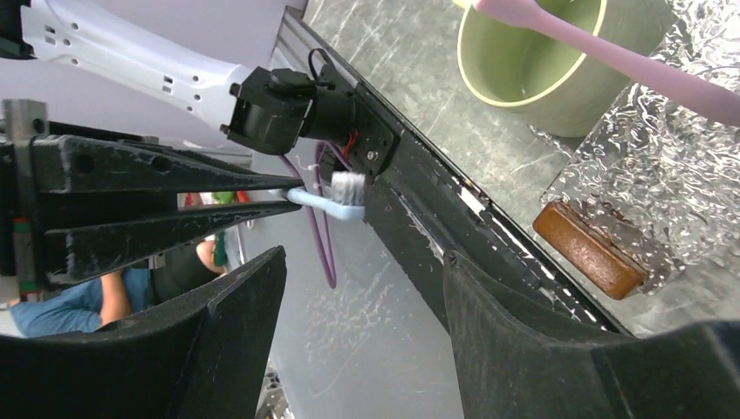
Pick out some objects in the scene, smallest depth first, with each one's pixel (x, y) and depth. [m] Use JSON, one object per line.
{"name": "pink plastic spoon", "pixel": [710, 100], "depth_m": 0.162}
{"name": "crinkled silver foil", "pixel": [661, 179], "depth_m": 0.180}
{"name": "brown rectangular block", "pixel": [614, 272], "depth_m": 0.184}

